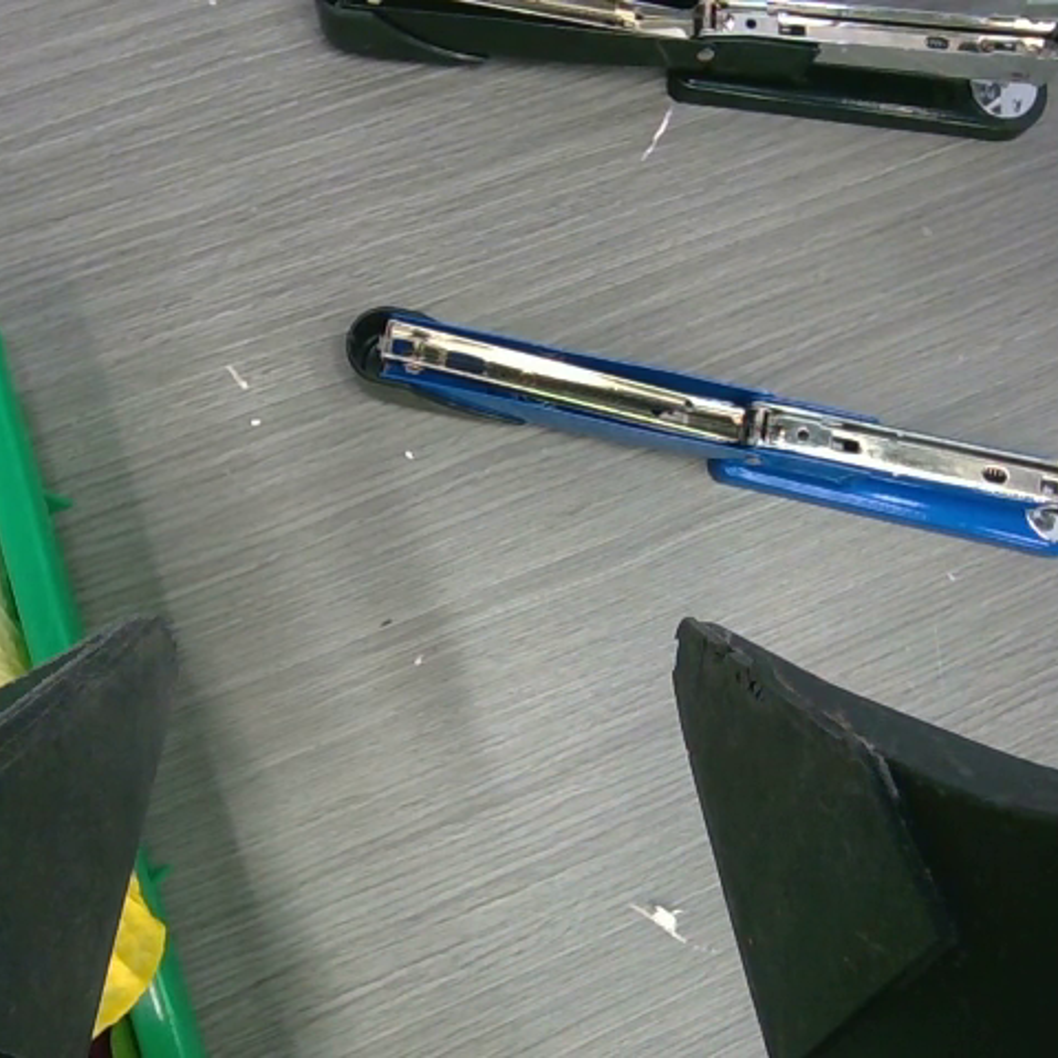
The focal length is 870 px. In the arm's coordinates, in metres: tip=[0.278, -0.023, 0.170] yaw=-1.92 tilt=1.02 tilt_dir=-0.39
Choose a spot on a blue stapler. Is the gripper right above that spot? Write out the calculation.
Blue stapler: at (827, 457)
Where the gripper would land: (396, 647)
Offset right in the picture ≈ 0.147 m
Offset up in the picture ≈ 0.064 m
Picture right, in the arm's axes = (cos(yaw), sin(yaw)) = (cos(-1.92), sin(-1.92)) = (-0.342, -0.940)
Picture up, in the arm's axes = (-sin(yaw), cos(yaw)) = (0.940, -0.342)
Move = offset right · picture right + offset up · picture up = 0.147 · (-0.342, -0.940) + 0.064 · (0.940, -0.342) = (0.010, -0.160) m
New position = tip + move = (0.278, -0.023) + (0.010, -0.160) = (0.288, -0.183) m
Distance to move = √(0.010² + (-0.160)²) = 0.160 m
Lined up (within 0.02 m)? 0.160 ≥ 0.02, so no
